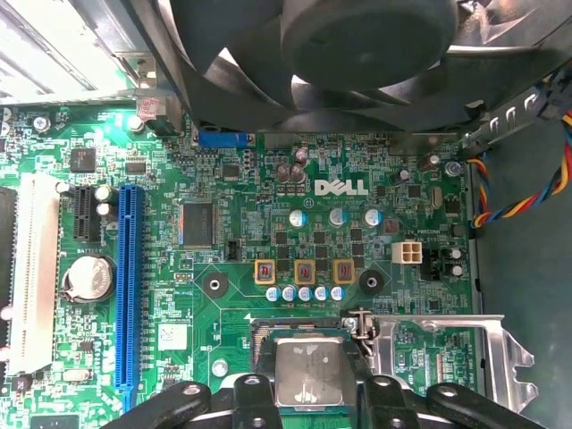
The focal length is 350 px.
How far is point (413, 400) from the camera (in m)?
0.10
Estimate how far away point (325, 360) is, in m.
0.14
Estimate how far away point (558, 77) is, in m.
0.08
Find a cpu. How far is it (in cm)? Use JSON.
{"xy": [307, 371], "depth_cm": 13.9}
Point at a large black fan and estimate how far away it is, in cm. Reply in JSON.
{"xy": [357, 54], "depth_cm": 7.7}
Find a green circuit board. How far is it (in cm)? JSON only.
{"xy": [223, 258], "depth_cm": 16.8}
